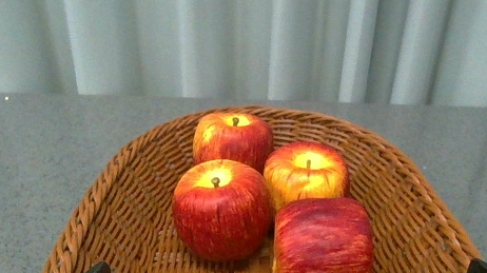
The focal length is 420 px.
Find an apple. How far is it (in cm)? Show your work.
Position in the image: (323, 245)
Edges: (273, 250), (372, 250)
Size in the image = 372 − 273 = 99 px
Actual size ≈ 5.8 cm
Depth = focal length × actual size ÷ size in the image = 420 × 5.8 ÷ 99 = 24.6 cm
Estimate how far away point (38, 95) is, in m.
0.66
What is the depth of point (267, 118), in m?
0.42
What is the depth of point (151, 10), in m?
0.62
